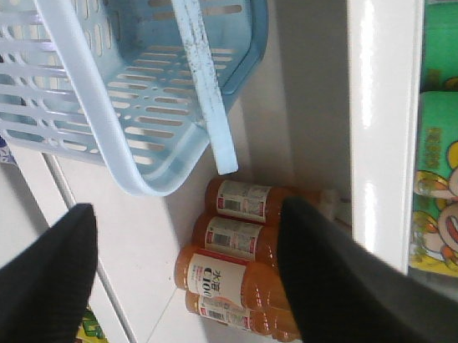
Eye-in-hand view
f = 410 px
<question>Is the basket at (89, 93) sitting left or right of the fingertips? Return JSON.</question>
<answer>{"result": "left"}</answer>
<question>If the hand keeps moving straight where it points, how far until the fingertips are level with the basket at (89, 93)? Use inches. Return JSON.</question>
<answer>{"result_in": 4.4}</answer>
